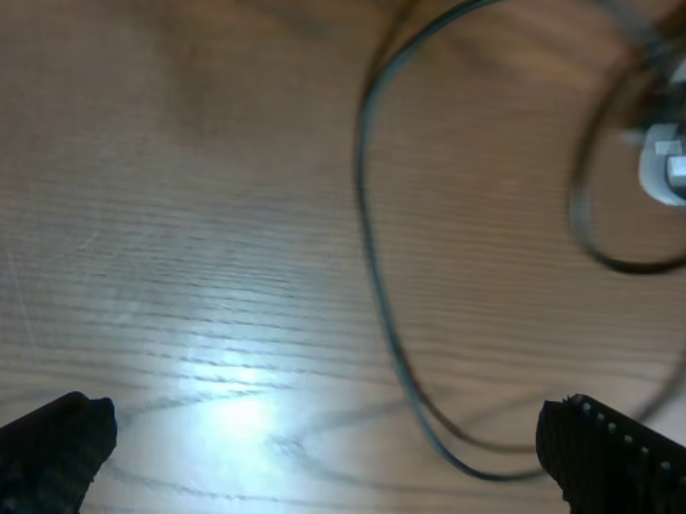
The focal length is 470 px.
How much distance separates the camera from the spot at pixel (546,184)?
About 26 cm

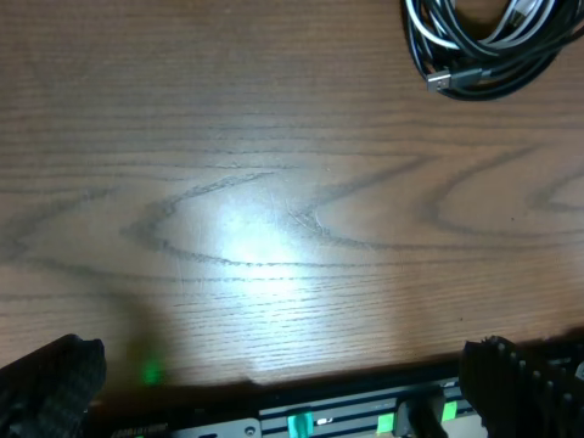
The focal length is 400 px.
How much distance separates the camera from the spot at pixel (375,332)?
About 35 cm

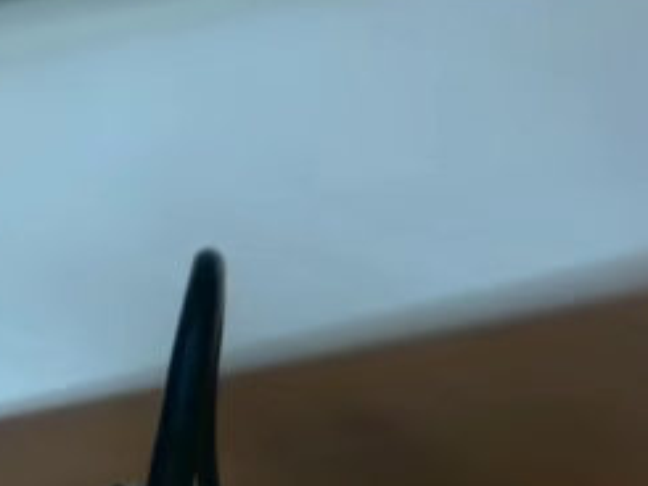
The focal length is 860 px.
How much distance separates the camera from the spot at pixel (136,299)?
About 71 cm

